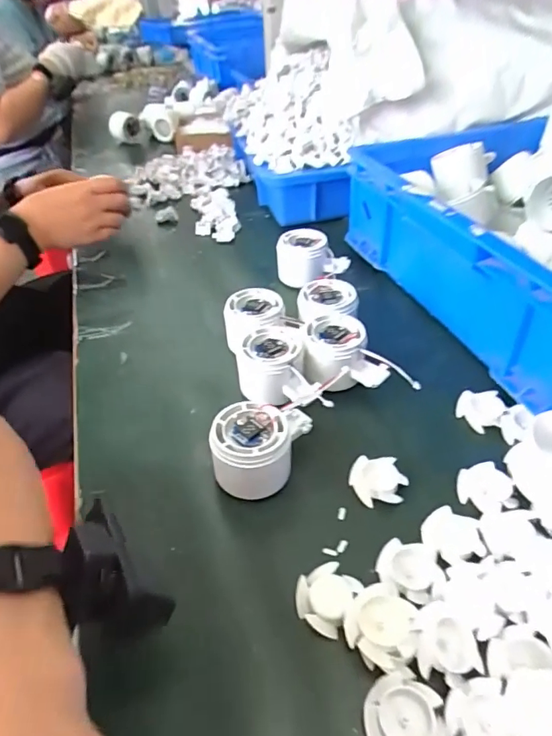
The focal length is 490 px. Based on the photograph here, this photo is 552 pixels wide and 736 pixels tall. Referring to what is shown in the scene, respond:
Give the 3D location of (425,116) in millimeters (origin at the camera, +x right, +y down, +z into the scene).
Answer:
(210, -352, 683)

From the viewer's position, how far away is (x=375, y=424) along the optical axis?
0.426 m

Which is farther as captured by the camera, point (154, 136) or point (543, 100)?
point (154, 136)

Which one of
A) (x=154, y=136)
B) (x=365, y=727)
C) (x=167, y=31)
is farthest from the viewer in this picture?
(x=167, y=31)

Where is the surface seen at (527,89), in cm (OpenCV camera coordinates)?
(32.9, -36.3, 63.8)

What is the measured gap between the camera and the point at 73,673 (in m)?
0.190

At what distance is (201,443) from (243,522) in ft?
0.265

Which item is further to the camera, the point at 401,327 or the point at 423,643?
the point at 401,327

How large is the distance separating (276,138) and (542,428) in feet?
1.840

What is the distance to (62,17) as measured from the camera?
2094 millimetres

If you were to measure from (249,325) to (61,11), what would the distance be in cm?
235.4

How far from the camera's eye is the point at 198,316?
0.564m

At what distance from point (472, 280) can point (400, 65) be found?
43.4 cm

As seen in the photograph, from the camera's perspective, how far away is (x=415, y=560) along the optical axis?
32.0 centimetres

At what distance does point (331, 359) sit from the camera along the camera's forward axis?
0.423 m

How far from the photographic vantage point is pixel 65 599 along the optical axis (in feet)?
0.720

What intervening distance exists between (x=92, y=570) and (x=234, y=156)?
2.590 feet

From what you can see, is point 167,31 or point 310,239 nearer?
point 310,239

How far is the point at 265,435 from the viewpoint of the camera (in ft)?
1.155

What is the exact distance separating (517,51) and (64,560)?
84.8 centimetres

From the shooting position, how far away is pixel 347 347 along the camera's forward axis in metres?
0.426

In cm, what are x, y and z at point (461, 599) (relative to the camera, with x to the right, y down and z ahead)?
(11.1, 13.8, 29.1)

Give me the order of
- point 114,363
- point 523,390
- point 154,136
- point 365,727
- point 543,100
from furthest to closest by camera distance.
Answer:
point 154,136, point 543,100, point 114,363, point 523,390, point 365,727
